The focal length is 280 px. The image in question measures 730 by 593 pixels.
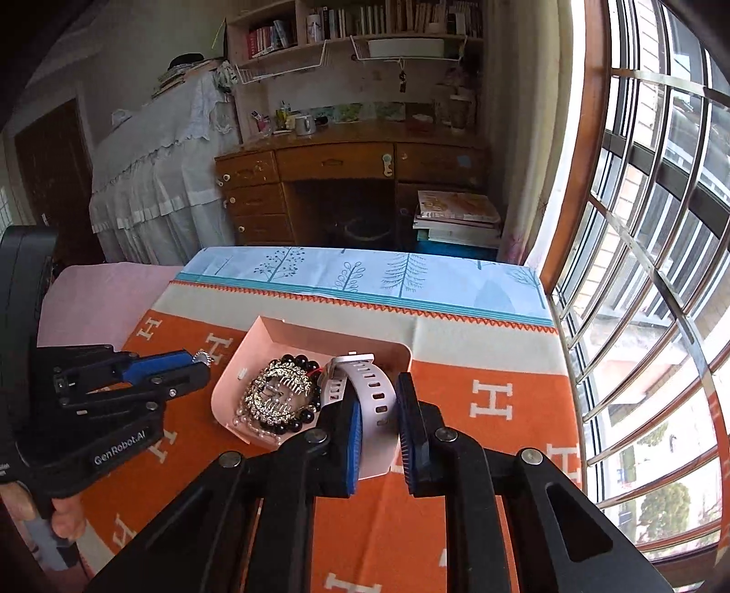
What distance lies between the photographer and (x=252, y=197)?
3.818 ft

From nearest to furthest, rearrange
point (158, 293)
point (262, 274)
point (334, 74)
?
1. point (262, 274)
2. point (158, 293)
3. point (334, 74)

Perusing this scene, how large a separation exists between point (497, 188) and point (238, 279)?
0.858 m

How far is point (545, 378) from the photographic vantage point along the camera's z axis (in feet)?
0.902

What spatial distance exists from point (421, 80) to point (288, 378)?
1543 mm

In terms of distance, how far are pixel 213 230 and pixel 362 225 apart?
2.638 feet

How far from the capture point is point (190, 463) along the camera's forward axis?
0.724ft

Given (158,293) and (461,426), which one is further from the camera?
(158,293)

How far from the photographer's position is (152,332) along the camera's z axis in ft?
1.172

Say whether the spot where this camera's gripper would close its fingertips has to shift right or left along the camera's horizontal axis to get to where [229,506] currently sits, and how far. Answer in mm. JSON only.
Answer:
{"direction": "left", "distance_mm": 36}

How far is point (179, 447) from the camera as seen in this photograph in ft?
0.760

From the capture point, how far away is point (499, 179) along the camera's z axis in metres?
0.826

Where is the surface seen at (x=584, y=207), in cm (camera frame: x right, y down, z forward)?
(60.6, -30.5, 60.6)

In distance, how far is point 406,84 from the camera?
1.113m

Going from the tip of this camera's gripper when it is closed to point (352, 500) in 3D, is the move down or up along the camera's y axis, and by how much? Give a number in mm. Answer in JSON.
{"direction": "down", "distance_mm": 128}

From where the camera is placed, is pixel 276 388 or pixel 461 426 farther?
pixel 276 388

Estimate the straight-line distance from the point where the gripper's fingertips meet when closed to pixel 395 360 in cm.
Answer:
15.5

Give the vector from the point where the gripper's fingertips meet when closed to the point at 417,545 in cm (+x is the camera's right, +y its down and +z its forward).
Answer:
(3.3, 15.9, 4.3)

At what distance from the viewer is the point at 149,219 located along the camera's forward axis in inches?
46.48

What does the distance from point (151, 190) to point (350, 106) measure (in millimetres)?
1210

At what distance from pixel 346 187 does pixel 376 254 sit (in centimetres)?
98.7

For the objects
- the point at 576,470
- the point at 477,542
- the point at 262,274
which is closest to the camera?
the point at 477,542

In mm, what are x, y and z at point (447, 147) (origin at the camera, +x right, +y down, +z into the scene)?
(261, -598, 870)

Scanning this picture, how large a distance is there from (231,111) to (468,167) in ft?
4.114

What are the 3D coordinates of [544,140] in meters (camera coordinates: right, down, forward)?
(0.348, -0.354, 0.421)

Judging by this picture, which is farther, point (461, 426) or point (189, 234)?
point (189, 234)

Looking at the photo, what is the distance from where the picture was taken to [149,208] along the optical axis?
1.131 meters
